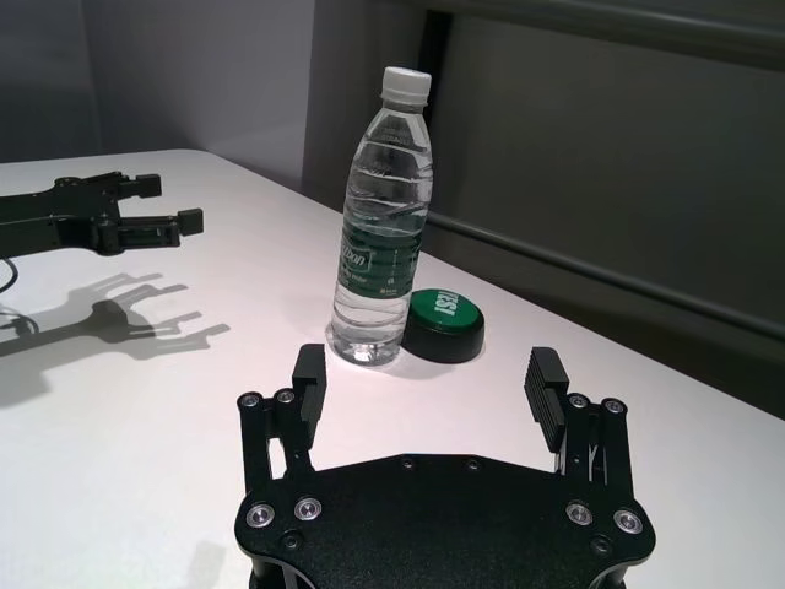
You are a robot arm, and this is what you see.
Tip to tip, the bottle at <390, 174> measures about twenty-three centimetres.
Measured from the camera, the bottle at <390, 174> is thirty-three centimetres away.
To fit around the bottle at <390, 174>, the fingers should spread six centimetres.
